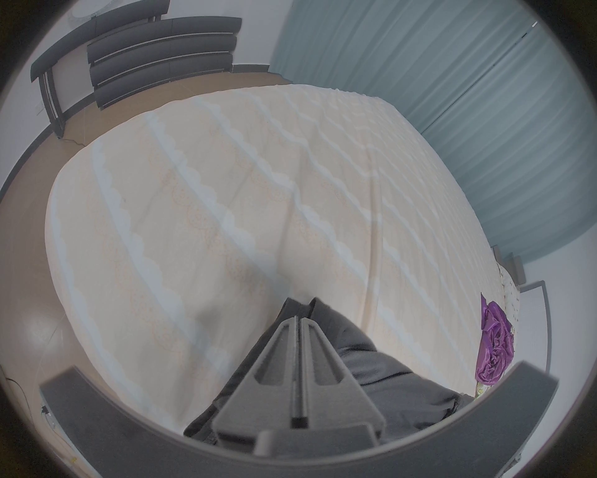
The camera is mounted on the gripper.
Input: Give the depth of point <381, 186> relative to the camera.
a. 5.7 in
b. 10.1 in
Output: b. 10.1 in
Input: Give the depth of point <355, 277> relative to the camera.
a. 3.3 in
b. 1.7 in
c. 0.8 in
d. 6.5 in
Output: d. 6.5 in
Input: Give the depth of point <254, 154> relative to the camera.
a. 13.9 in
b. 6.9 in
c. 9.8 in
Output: b. 6.9 in
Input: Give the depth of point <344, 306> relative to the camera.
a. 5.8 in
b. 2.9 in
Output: a. 5.8 in
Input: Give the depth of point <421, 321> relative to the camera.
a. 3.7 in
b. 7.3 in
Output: b. 7.3 in
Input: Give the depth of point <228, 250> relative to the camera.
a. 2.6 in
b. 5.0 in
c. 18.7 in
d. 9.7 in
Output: b. 5.0 in
